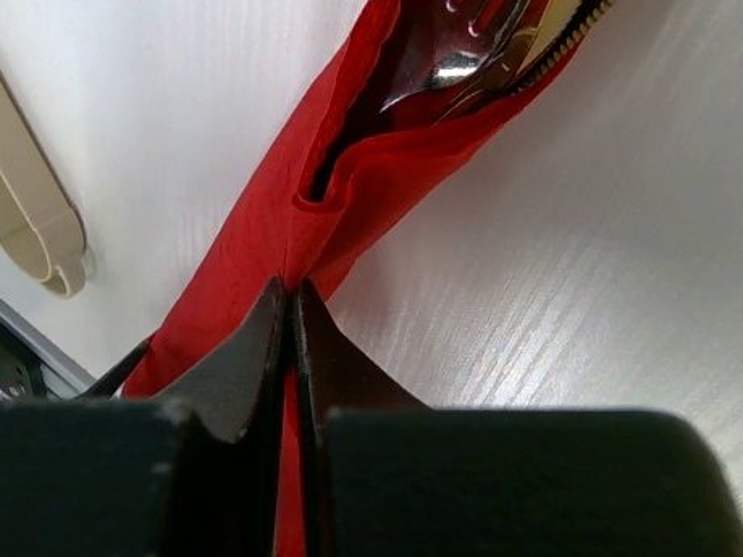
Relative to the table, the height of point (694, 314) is 0 mm.
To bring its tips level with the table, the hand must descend 37 mm.
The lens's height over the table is 126 mm.
